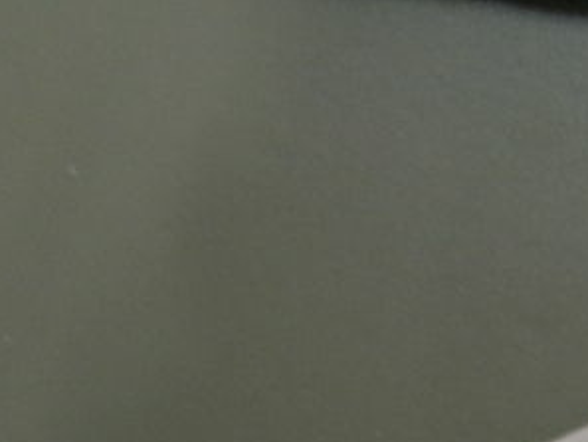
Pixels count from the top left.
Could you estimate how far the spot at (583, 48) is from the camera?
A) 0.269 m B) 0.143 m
A) 0.269 m
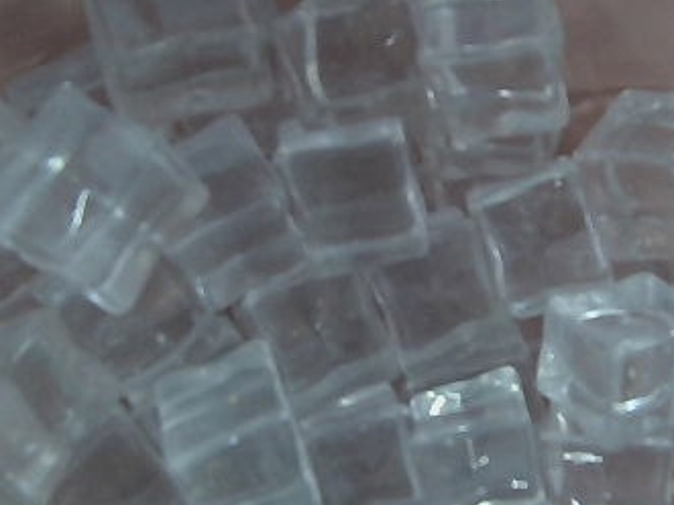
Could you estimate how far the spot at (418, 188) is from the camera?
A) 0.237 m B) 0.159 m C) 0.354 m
B) 0.159 m
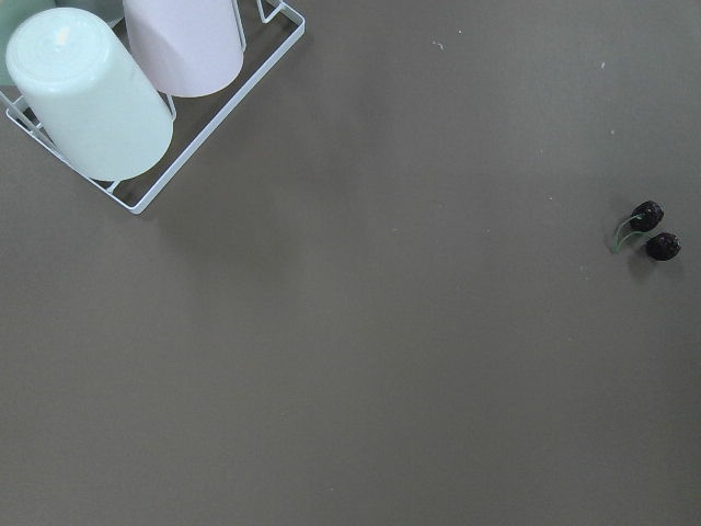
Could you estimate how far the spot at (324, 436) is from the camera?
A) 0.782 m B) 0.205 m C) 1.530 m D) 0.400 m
D) 0.400 m
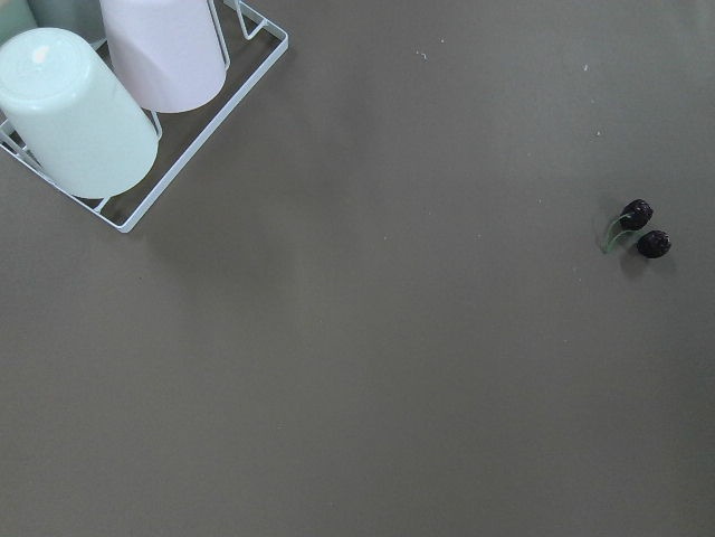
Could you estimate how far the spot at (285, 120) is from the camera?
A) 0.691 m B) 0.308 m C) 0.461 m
C) 0.461 m
